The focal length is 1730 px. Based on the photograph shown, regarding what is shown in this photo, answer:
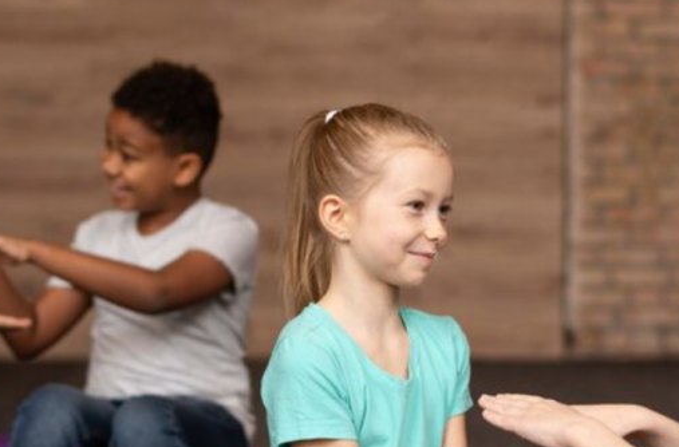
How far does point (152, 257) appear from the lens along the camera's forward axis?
3.21m

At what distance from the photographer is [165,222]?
3.26 meters

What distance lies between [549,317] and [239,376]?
3.39 meters

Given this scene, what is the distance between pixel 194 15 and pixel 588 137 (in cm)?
151

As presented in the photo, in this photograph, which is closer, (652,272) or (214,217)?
(214,217)

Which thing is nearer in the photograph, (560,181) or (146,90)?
(146,90)

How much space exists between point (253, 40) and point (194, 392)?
330 cm

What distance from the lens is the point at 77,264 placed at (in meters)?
3.02

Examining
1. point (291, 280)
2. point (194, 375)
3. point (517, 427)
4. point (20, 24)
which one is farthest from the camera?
point (20, 24)

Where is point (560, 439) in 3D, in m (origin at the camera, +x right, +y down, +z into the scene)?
(0.24, 0.23, 1.85)

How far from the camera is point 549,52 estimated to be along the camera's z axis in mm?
6387

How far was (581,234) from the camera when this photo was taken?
6.41 meters

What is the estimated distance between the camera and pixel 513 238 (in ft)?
21.1

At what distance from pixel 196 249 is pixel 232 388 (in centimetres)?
27

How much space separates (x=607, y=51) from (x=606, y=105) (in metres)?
0.20

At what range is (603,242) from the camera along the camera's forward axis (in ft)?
21.0

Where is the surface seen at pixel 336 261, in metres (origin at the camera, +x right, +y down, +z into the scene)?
(0.00, 0.05, 2.15)

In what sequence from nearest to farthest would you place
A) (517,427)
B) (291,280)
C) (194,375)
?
(517,427) < (291,280) < (194,375)

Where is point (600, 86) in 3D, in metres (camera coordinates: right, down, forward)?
(0.96, -0.51, 6.38)

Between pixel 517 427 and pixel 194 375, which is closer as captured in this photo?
pixel 517 427

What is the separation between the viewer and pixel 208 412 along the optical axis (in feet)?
9.97

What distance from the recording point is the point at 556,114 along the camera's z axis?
6.41 metres

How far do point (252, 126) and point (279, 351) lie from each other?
168 inches
